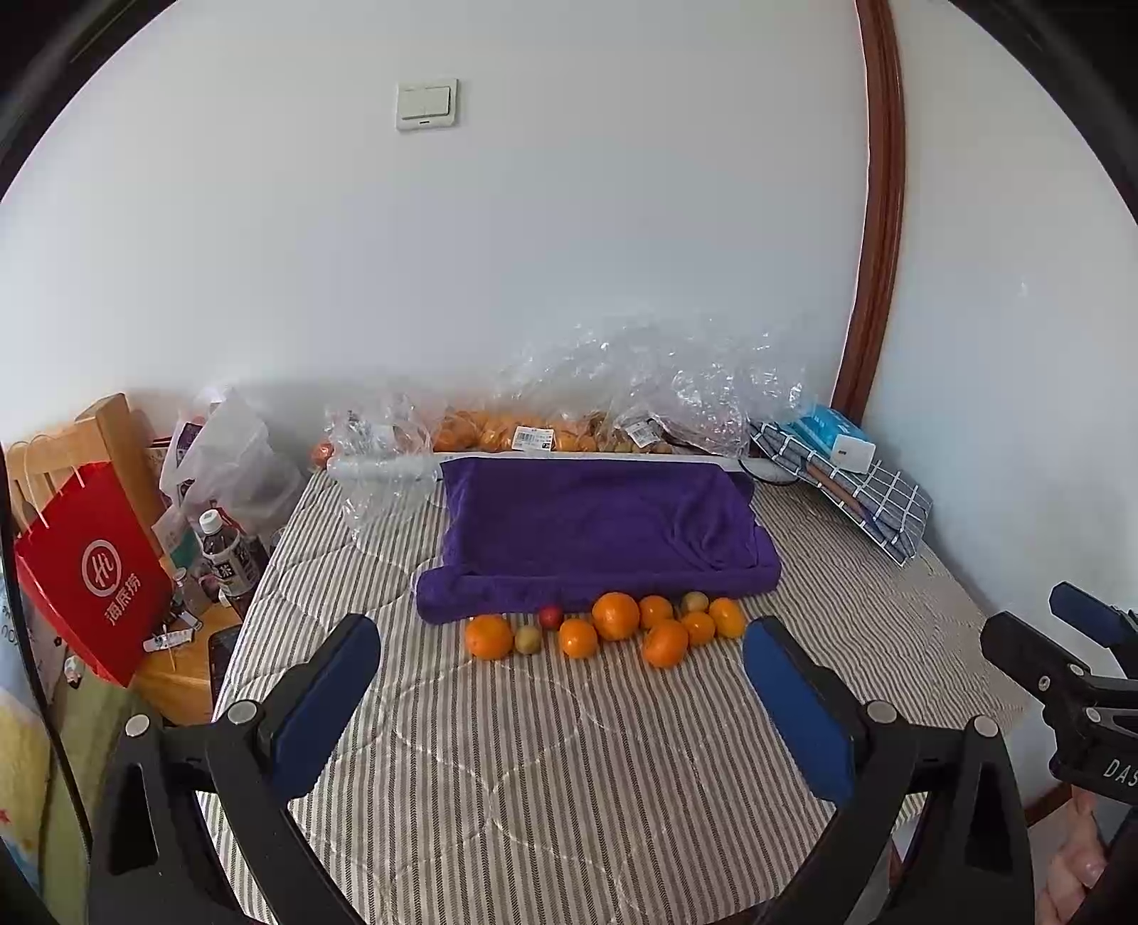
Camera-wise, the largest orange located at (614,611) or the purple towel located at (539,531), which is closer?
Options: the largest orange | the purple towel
the largest orange
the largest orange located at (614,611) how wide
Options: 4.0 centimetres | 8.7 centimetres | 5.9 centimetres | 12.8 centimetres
4.0 centimetres
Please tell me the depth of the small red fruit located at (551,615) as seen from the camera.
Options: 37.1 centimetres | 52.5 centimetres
37.1 centimetres
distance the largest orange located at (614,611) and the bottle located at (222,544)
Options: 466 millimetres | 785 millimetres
466 millimetres
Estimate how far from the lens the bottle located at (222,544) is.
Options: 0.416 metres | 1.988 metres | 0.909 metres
0.416 metres
